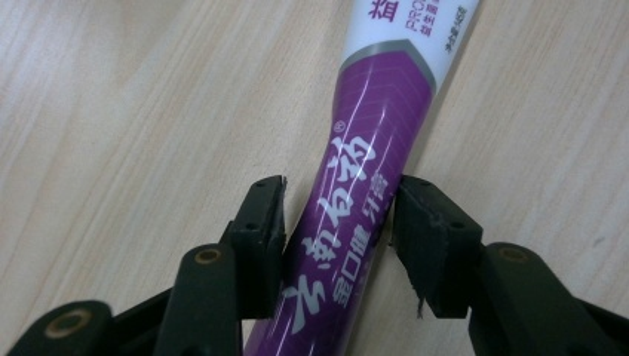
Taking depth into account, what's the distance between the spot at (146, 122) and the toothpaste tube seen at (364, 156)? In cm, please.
10 cm

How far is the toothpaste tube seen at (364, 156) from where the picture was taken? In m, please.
0.08 m

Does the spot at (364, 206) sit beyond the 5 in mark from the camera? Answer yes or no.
no

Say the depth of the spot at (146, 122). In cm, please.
13 cm

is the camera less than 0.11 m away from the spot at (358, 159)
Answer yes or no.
yes

